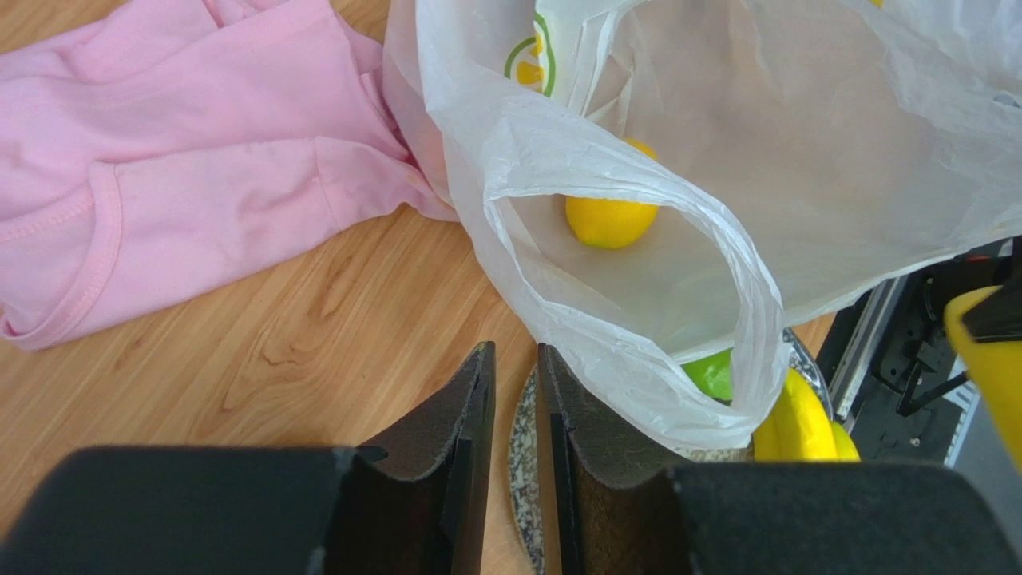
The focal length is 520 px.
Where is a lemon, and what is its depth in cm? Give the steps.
Position in the image: (608, 219)
Opposite edges: (568, 221), (648, 227)
Apparent span = sqrt((648 - 568)**2 + (227 - 221)**2) = 80 px
True span ~ 5.6 cm
Depth = focal length * true span / apparent span = 520 * 5.6 / 80 = 36.4 cm
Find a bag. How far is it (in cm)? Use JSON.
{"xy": [671, 132], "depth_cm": 43.0}
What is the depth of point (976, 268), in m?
0.424
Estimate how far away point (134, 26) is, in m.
0.326
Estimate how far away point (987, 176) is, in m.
0.290
